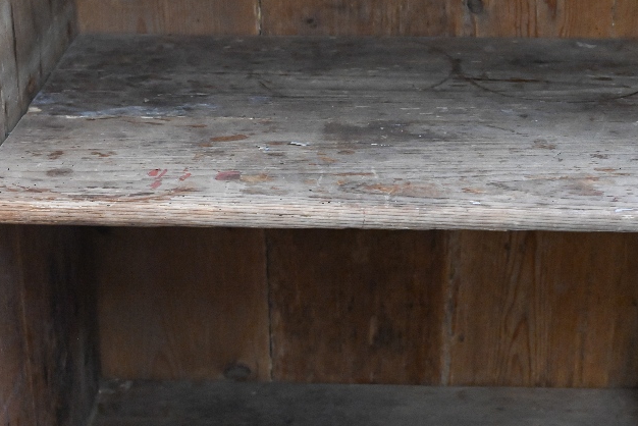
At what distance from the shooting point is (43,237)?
1.42 m

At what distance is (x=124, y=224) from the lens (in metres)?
1.09

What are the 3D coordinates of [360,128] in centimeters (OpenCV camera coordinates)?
(5, -10, 127)

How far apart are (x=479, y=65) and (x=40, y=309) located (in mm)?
637

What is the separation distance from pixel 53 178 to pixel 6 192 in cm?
5

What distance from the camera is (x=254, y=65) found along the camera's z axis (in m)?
1.46

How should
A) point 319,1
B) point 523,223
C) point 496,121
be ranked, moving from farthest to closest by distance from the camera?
1. point 319,1
2. point 496,121
3. point 523,223

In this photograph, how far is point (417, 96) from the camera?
136 cm

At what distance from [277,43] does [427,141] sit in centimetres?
37

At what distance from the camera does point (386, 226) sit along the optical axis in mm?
1097

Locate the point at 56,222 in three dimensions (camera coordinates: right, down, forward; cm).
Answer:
(-26, 1, 111)

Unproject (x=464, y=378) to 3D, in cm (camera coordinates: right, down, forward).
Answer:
(22, 25, 170)

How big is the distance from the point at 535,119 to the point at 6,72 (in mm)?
601

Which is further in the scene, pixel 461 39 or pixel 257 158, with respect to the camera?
pixel 461 39

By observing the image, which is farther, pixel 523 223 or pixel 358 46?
pixel 358 46

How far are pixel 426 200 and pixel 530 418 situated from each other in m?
0.65

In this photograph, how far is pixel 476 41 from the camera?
1.52 meters

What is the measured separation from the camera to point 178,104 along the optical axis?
4.43ft

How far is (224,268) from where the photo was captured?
64.9 inches

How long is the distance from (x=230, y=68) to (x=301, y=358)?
19.1 inches

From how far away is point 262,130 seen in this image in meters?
1.27

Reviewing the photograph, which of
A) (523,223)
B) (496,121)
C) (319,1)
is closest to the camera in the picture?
(523,223)

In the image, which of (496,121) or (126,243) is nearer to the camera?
(496,121)
